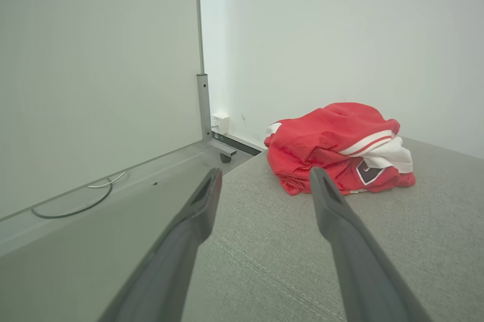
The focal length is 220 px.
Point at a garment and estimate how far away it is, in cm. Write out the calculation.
Pixel: (340, 139)
Opposite edges: (268, 162), (401, 140)
Size in pixels = √((401 − 268)² + (162 − 140)²) = 135 px
True size ≈ 18.3 cm
Depth = focal length × true size / size in pixels = 220 × 18.3 / 135 = 29.8 cm
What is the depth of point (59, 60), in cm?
55.5
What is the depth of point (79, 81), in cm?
60.5
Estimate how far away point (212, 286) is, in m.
0.225
